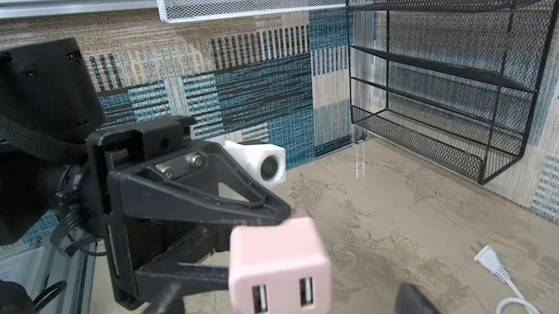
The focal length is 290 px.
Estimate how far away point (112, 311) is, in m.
0.416
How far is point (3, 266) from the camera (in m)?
0.510
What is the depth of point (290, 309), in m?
0.112
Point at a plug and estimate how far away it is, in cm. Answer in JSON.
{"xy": [279, 281], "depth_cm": 10.9}
